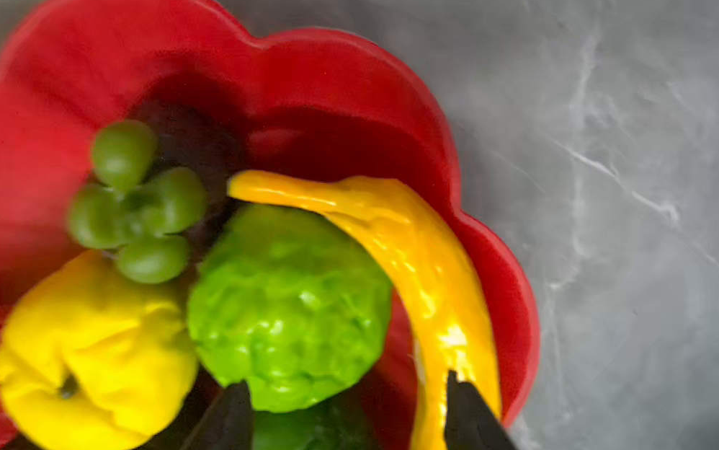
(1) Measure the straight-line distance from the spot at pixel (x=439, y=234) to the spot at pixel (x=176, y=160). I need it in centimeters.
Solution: 8.8
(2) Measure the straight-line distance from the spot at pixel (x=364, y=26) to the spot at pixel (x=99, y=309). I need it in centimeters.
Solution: 13.7
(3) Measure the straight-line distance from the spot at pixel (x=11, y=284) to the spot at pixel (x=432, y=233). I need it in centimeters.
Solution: 17.6
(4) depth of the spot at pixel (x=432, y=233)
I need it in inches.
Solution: 6.2
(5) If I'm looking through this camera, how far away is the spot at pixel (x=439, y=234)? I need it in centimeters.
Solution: 15.8
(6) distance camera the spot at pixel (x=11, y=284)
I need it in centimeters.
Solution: 20.4
